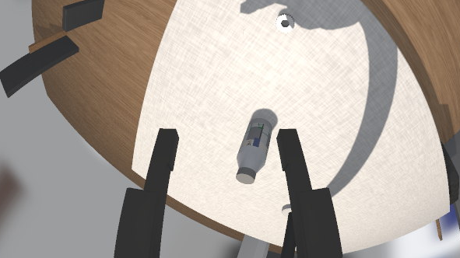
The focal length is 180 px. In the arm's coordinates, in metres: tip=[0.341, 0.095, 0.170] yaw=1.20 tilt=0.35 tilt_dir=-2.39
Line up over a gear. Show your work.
Gear: at (285, 28)
Spot straight below the gripper: (264, 55)
Offset right in the picture ≈ 0.028 m
Offset up in the picture ≈ 0.053 m
Picture right, in the arm's axes = (cos(yaw), sin(yaw)) = (cos(1.20), sin(1.20)) = (0.362, 0.932)
Picture up, in the arm's axes = (-sin(yaw), cos(yaw)) = (-0.932, 0.362)
Move = offset right × picture right + offset up × picture up = 0.028 × (0.362, 0.932) + 0.053 × (-0.932, 0.362) = (-0.039, 0.045) m
Target = tip + move = (0.341, 0.095) + (-0.039, 0.045) = (0.302, 0.140) m
Length of the move = √((-0.039)² + 0.045²) = 0.060 m
Lined up before the move (within 0.02 m)? 0.060 ≥ 0.02, so no
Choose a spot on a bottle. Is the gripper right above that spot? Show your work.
Bottle: at (253, 150)
Spot straight below the gripper: (264, 55)
Offset right in the picture ≈ 0.011 m, after correcting for the viewing angle (in raw pixels, the point is left of the landing spot)
Offset up in the picture ≈ -0.125 m
Picture right, in the arm's axes = (cos(yaw), sin(yaw)) = (cos(1.20), sin(1.20)) = (0.362, 0.932)
Picture up, in the arm's axes = (-sin(yaw), cos(yaw)) = (-0.932, 0.362)
Move = offset right × picture right + offset up × picture up = 0.011 × (0.362, 0.932) + (-0.125) × (-0.932, 0.362) = (0.120, -0.035) m
Target = tip + move = (0.341, 0.095) + (0.120, -0.035) = (0.461, 0.060) m
Length of the move = √(0.120² + (-0.035)²) = 0.125 m
Lined up (within 0.02 m)? 0.125 ≥ 0.02, so no
